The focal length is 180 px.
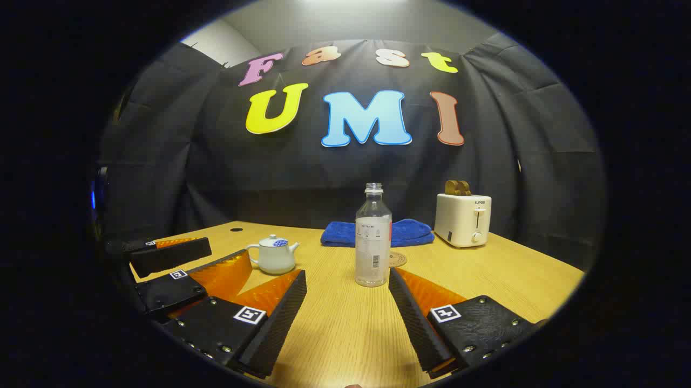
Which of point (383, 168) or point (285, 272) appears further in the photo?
point (383, 168)

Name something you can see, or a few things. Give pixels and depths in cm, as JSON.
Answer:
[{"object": "folded blue towel", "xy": [412, 232], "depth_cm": 49.4}, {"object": "teapot", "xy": [274, 254], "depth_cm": 28.7}, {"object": "white toaster", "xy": [462, 218], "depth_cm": 38.3}, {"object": "round coaster", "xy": [397, 260], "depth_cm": 37.1}, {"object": "table", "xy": [345, 323], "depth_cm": 16.7}]

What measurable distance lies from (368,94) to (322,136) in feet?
1.008

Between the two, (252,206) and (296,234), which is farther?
(252,206)

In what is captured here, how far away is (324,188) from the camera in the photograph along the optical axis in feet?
2.111

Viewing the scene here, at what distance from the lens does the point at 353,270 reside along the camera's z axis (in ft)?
1.092

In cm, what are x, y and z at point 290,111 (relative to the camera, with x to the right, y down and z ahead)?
(-24.1, -42.6, 62.1)

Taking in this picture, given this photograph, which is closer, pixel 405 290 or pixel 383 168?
pixel 405 290

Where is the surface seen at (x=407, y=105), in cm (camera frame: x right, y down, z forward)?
(26.6, -45.9, 60.6)

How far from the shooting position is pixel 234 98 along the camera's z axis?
25.59 inches

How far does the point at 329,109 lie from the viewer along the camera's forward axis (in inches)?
24.80

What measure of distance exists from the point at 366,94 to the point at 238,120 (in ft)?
2.091

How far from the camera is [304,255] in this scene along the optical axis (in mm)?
409

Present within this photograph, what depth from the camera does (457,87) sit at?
1.910ft

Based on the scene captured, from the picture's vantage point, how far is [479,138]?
59.7 cm

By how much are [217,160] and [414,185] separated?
0.906 m

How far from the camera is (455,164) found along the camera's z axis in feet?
2.007

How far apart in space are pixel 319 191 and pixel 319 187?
0.046 ft
